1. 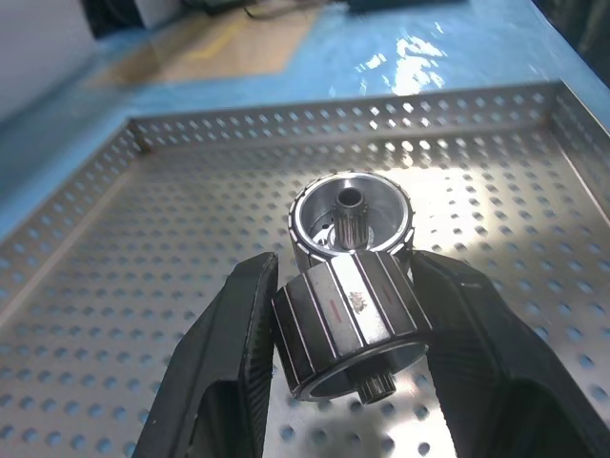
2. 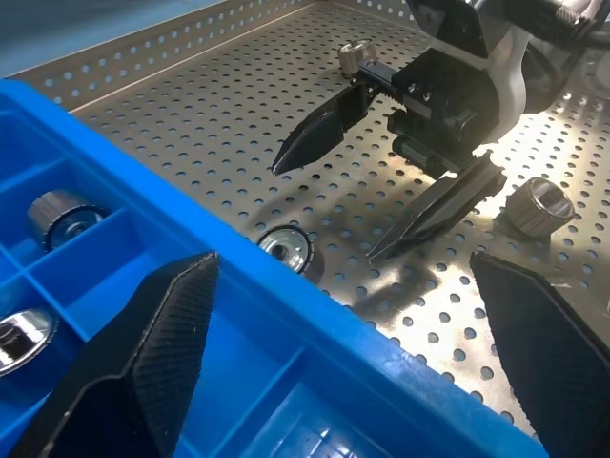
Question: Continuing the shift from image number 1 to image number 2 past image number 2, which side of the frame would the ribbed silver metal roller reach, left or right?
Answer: right

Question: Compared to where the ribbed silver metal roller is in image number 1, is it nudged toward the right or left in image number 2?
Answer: right

